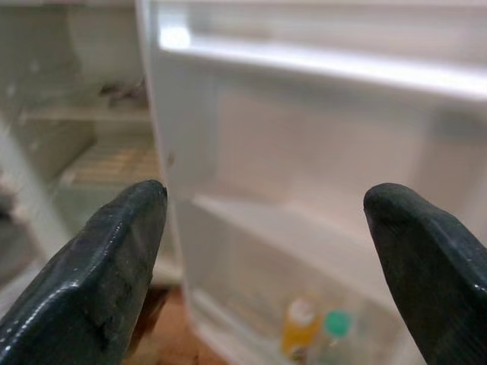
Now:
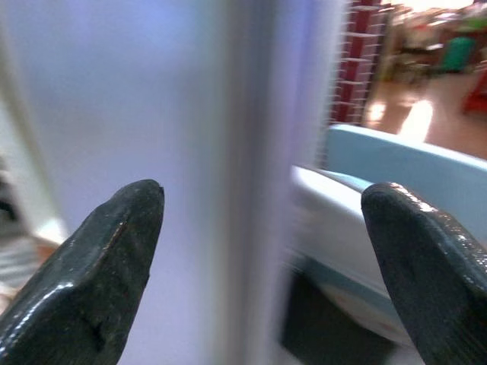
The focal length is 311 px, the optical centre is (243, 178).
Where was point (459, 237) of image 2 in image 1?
on the gripper
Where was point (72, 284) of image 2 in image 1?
on the gripper
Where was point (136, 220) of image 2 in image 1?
on the gripper
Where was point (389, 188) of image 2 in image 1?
on the gripper
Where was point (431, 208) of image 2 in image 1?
on the gripper
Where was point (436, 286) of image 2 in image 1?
on the gripper
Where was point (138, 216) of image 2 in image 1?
on the gripper
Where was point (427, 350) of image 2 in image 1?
on the gripper
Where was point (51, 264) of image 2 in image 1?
on the gripper
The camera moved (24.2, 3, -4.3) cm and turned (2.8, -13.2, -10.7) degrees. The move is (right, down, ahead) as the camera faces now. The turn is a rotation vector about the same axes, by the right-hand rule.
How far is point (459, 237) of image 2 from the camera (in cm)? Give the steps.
Match in image 1: it moves with the camera, so can't triangulate
Estimated depth ≈ 6.5 cm
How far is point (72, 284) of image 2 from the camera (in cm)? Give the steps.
Match in image 1: it moves with the camera, so can't triangulate
Estimated depth ≈ 5.5 cm
